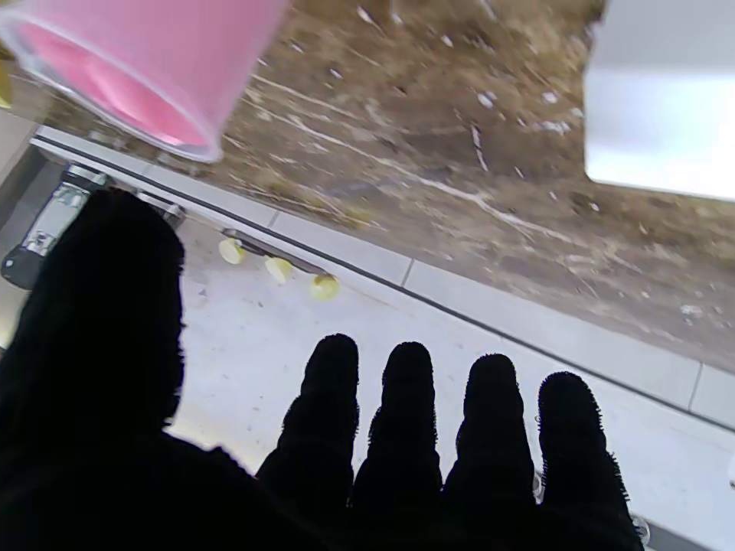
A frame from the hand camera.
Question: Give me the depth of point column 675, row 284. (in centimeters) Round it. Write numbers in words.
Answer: twenty-nine centimetres

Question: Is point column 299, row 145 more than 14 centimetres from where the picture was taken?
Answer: yes

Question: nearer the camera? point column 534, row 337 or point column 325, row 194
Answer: point column 325, row 194

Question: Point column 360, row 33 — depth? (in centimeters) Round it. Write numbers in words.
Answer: eighteen centimetres

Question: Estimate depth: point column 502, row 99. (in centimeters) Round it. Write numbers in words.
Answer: eighteen centimetres

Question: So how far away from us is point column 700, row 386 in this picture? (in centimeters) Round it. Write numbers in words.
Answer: fifty-nine centimetres

